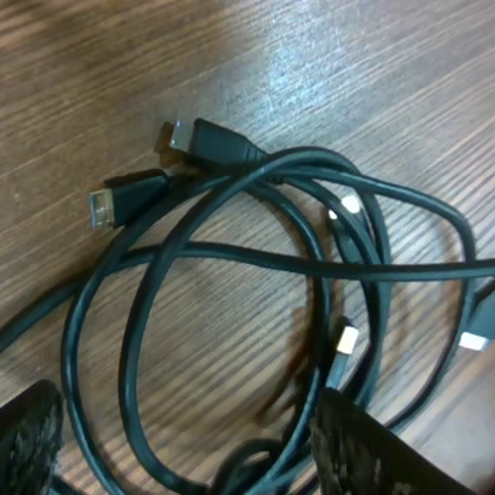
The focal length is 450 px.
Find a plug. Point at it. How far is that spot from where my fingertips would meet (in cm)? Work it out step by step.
Where the fingertips would meet: pixel (188, 406), depth ≈ 9.5 cm
Plug: pixel (129, 193), depth ≈ 14.2 cm
Forward = object depth − fingertip depth = 14.2 − 9.5 = 4.7 cm
Right of the fingertips ≈ -1.9 cm
Down from the fingertips ≈ -5.1 cm
Distance = √(forward² + right² + down²) = √(4.7² + (-1.9)² + (-5.1)²) = 7.2 cm
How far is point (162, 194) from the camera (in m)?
0.149
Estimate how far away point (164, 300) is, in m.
0.163
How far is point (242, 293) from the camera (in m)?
0.179
